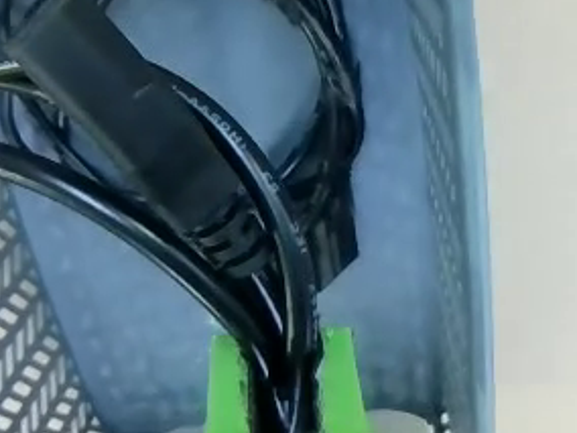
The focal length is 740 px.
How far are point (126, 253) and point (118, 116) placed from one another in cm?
25.4

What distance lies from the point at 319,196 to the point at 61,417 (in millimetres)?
193

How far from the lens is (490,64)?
0.305 meters

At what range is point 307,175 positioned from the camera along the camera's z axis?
1.048ft

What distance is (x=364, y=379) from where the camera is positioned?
15.28 inches

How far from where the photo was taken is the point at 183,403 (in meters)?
0.408

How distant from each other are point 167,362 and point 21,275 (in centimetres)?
9.4

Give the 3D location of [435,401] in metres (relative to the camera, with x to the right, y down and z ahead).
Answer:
(0.080, 0.101, 0.389)

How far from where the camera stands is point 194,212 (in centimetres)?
12.6

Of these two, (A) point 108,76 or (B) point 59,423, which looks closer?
(A) point 108,76

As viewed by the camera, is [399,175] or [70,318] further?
[70,318]

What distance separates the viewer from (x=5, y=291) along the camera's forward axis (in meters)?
0.338

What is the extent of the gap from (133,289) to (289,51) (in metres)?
0.149

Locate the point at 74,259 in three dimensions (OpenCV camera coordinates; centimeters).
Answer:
(-11.0, 2.2, 36.9)

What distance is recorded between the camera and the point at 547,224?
337 mm

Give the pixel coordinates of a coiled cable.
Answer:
(287, 234)

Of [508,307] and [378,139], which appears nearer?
[378,139]

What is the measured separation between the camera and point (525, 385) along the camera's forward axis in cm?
38.4
